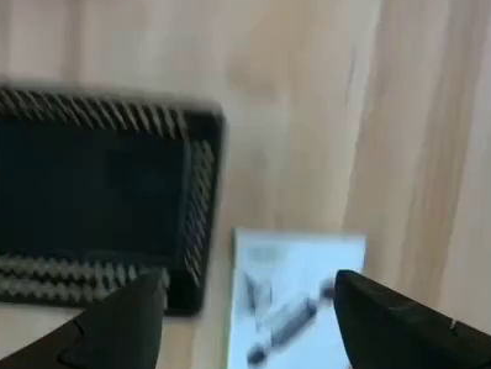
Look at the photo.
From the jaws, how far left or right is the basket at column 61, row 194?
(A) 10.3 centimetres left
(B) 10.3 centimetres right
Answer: (A) 10.3 centimetres left
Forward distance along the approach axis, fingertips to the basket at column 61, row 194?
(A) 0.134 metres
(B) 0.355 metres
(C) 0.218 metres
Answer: (A) 0.134 metres
